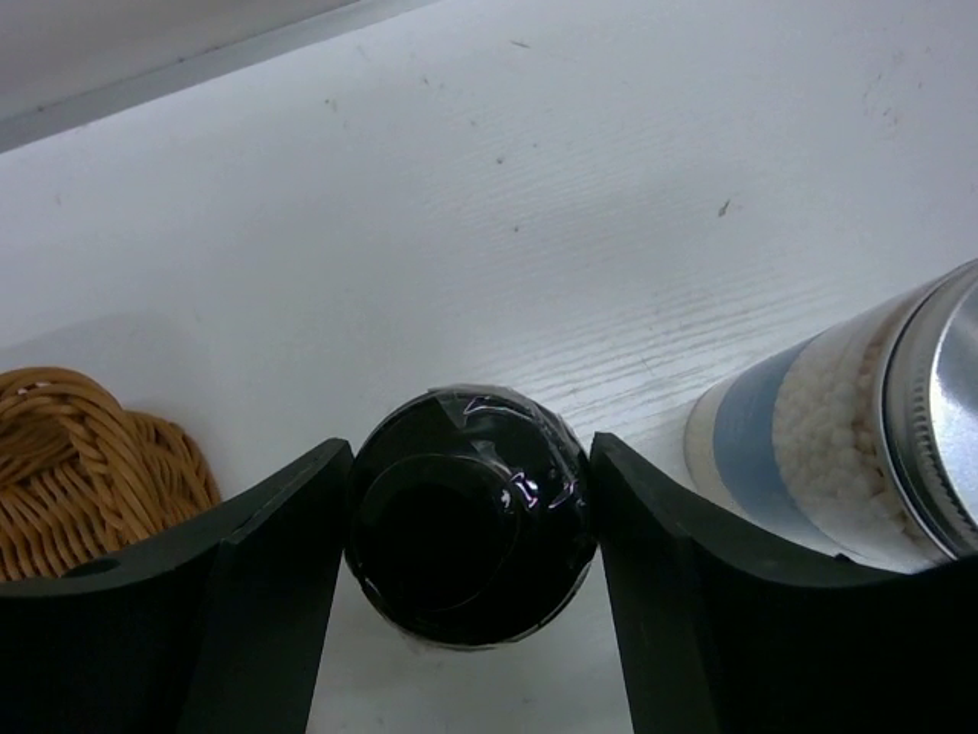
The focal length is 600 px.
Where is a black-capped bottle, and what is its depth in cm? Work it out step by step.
Pixel: (466, 513)
Edge pixels: (471, 386), (471, 647)
Size in the image = 647 - 386 = 261 px
Actual size ~ 5.1 cm
Depth = focal length * actual size / size in the image = 600 * 5.1 / 261 = 11.7 cm
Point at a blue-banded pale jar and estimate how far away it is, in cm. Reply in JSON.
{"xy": [825, 444], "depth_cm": 11.9}
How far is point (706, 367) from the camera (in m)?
0.240
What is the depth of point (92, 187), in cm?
27.5
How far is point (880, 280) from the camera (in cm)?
24.1
